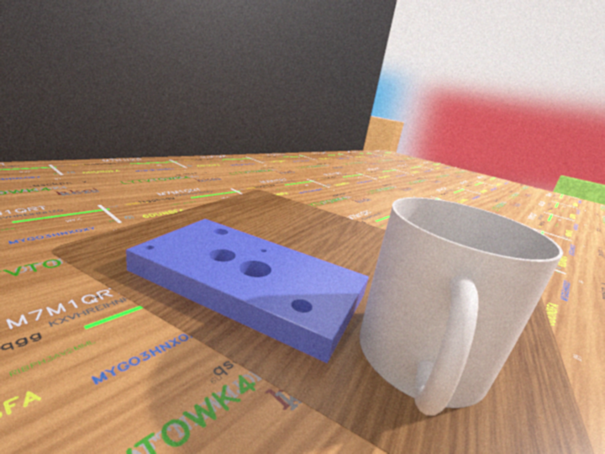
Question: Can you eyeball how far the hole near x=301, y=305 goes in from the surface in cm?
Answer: 0.9

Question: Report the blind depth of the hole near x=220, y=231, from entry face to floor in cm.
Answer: 0.5

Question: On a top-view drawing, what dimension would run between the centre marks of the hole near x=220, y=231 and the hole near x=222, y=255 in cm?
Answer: 4.5

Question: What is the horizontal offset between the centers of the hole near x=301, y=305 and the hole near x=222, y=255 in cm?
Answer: 8.3

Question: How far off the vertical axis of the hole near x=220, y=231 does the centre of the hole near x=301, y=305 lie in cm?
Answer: 12.2

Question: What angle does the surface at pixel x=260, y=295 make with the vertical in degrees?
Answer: 90

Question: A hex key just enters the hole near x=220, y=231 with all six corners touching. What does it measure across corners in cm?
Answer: 1.3

